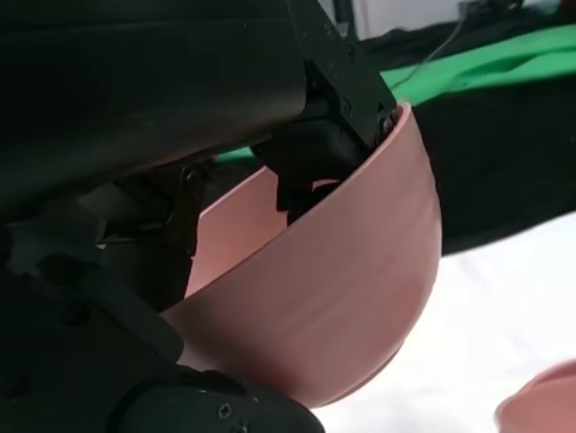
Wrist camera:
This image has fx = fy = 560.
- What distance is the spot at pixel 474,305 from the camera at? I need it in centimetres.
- Its depth is about 41 centimetres.
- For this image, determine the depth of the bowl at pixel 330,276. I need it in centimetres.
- About 12 centimetres.
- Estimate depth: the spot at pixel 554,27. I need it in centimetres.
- Around 98 centimetres.
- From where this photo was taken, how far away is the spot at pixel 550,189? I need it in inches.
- 29 inches, roughly.
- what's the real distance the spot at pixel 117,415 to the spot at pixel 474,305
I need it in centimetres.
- approx 36 centimetres
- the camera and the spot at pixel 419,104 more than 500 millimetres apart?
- yes
